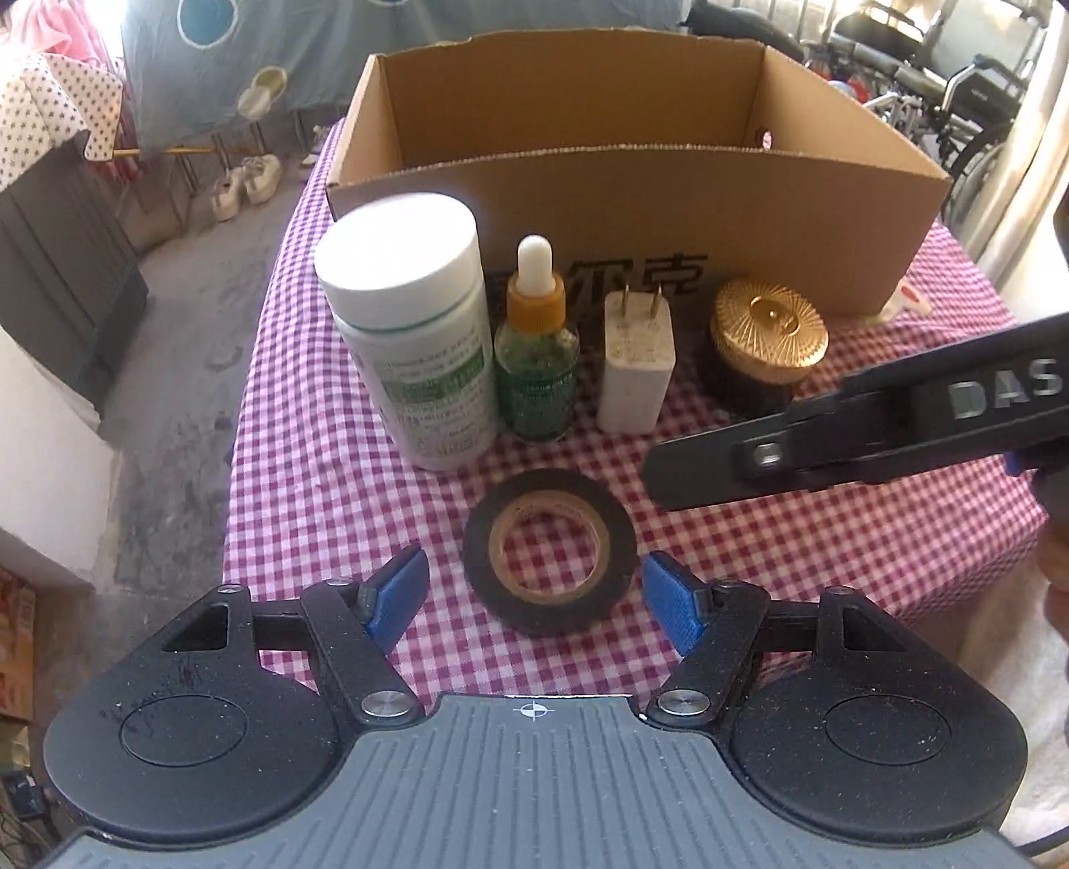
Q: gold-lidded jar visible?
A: Yes.
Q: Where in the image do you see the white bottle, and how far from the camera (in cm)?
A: (413, 321), 13.7 cm
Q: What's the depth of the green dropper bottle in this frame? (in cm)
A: About 17.3 cm.
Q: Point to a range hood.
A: No range hood in this image.
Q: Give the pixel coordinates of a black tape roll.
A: (550, 550)
